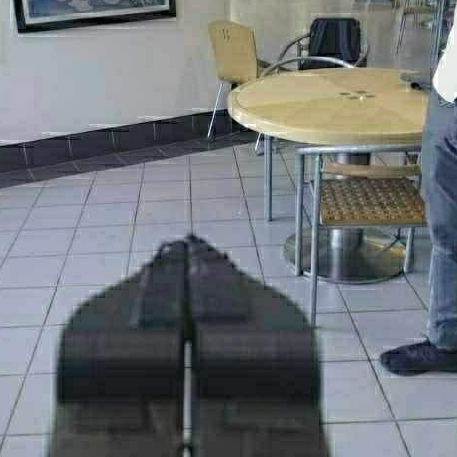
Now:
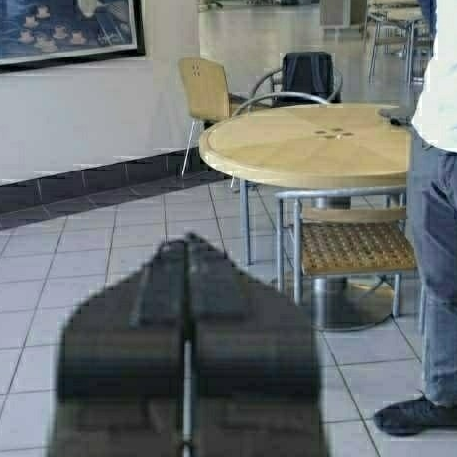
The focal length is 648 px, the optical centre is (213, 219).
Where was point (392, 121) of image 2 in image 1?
[413, 85]
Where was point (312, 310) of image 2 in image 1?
[328, 262]
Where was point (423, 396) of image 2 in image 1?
[427, 340]
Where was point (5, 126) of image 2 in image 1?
[40, 82]
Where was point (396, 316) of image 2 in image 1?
[407, 271]
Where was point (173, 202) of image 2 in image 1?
[198, 162]
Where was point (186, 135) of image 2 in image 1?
[214, 96]
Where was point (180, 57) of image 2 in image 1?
[211, 19]
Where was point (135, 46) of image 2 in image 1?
[167, 6]
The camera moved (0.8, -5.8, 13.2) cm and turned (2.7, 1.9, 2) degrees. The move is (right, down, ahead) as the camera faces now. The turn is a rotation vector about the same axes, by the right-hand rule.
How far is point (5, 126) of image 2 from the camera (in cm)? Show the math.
In image 1: (40, 82)
Lens distortion: small
Corrected for the turn = (40, 82) rotated by (-2.7, -1.9, -2) degrees = (14, 119)
Parallax in x = 14 - 5 = 9 px, too small to triangulate
Depth ~ 327.4 cm
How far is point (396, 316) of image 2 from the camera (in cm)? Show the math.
In image 1: (407, 271)
Lens distortion: small
Corrected for the turn = (407, 271) rotated by (-2.7, -1.9, -2) degrees = (387, 295)
Parallax in y = 295 - 316 = -21 px
Pixels from centre = 295 - 219 = 76 px
Depth = (focal length * move down - pixels from centre * move ahead) / parallax = (648 * (-5.8) - 76 * 13.2) / (-21) = (-3758.4 - 1003.2) / (-21) = -4761.6 / (-21) = 226.7 cm
